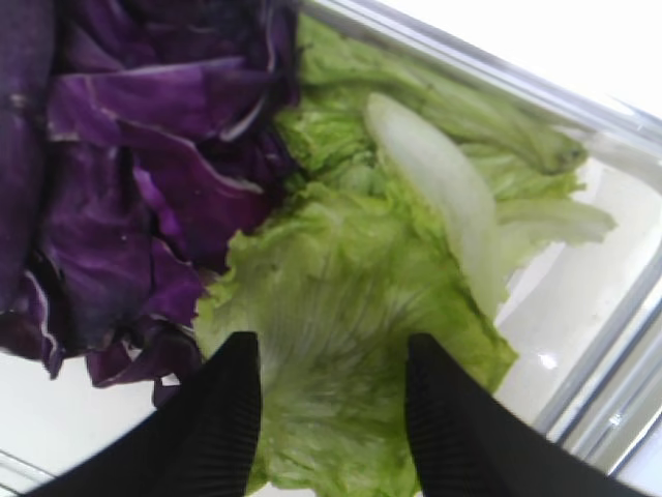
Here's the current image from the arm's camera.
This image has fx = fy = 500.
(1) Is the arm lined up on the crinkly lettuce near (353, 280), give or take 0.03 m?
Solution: Yes.
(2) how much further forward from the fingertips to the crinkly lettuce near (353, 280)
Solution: ~1.0 cm.
